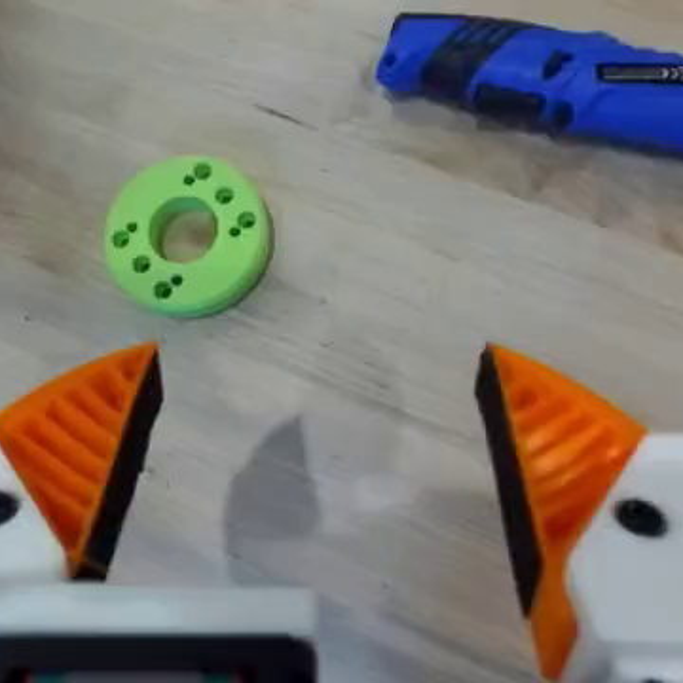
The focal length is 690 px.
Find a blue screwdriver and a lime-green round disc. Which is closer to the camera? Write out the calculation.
Blue screwdriver: at (583, 86), depth ~ 34.3 cm
Lime-green round disc: at (186, 232), depth ~ 39.0 cm
Comparison: 34.3 < 39.0
Closer to the camera: blue screwdriver
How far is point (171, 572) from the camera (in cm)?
35.4
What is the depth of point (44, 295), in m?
0.395
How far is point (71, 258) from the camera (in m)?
0.399
